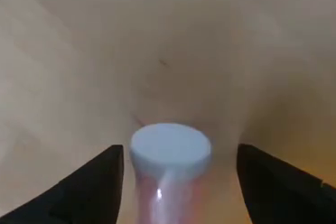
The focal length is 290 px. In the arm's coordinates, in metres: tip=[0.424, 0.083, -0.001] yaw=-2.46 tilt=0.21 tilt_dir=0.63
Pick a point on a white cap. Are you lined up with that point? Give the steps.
White cap: at (170, 149)
Spot straight below the gripper: (185, 156)
Offset right in the picture ≈ -0.004 m
Offset up in the picture ≈ 0.006 m
Picture right, in the arm's axes = (cos(yaw), sin(yaw)) = (cos(-2.46), sin(-2.46)) = (-0.777, -0.630)
Picture up, in the arm's axes = (-sin(yaw), cos(yaw)) = (0.630, -0.777)
Move = offset right × picture right + offset up × picture up = -0.004 × (-0.777, -0.630) + 0.006 × (0.630, -0.777) = (0.007, -0.002) m
Target = tip + move = (0.424, 0.083) + (0.007, -0.002) = (0.431, 0.081) m
Distance to move = √(0.007² + (-0.002)²) = 0.007 m
Lined up (within 0.02 m)? 0.007 < 0.02, so yes
